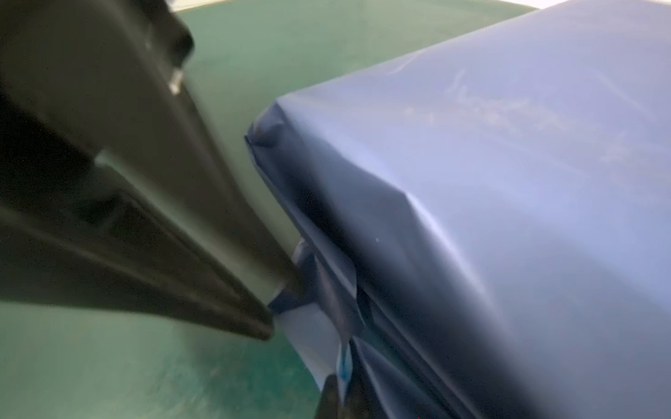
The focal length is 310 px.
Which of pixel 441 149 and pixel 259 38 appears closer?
pixel 441 149

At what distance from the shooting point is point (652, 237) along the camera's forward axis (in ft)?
0.19

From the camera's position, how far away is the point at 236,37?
40.2 cm

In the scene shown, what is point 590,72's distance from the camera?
0.325ft

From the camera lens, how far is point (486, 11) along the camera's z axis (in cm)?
43.4

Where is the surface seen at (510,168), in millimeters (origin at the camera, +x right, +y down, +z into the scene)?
(40, -9, 69)

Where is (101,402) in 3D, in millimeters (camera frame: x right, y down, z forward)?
(-91, 71, 121)

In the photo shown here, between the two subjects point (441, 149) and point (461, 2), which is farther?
point (461, 2)

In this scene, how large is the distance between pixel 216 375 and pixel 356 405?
0.261ft

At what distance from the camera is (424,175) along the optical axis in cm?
6.9

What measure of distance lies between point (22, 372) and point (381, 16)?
1.566ft

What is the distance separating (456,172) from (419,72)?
0.05 metres

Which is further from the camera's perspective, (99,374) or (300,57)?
(300,57)

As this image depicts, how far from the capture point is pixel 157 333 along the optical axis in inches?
5.46

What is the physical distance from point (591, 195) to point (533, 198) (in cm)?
1.3

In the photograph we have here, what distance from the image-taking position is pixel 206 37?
0.41 m

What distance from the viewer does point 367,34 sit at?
0.39 m

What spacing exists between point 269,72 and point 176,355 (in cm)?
27.0

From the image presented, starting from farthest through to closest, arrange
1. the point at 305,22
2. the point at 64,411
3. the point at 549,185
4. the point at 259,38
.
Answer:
the point at 305,22
the point at 259,38
the point at 64,411
the point at 549,185

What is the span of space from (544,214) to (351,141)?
0.04 meters

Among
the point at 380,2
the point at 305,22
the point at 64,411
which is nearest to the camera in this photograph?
the point at 64,411

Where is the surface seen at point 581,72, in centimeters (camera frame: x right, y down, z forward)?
(8.0, -4.2, 9.9)

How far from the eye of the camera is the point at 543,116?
83mm
